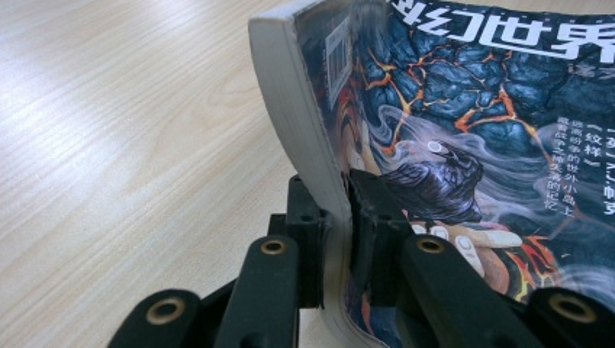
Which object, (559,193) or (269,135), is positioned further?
(269,135)

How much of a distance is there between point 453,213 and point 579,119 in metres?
0.10

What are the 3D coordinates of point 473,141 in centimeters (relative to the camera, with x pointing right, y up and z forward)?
(8.8, 1.7, 16.6)

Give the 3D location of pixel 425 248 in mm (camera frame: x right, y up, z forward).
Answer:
(26, -16, 69)

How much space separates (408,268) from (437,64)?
178 millimetres

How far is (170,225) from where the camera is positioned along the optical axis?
15.6cm

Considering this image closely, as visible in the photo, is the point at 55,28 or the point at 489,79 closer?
the point at 489,79

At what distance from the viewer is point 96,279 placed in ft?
0.46

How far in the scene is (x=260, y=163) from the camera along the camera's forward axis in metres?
0.18

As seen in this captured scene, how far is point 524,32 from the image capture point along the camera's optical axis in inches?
8.74

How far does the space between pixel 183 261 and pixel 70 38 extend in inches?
9.85

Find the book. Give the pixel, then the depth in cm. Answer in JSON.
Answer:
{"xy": [450, 109], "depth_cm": 18.0}

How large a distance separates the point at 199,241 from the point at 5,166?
0.449 feet

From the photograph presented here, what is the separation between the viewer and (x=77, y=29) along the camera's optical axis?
0.914 ft

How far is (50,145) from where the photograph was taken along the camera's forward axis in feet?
0.63

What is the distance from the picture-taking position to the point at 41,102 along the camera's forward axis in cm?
21.9

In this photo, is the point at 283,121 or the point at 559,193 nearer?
the point at 283,121

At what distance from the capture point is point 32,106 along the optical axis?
21.6cm
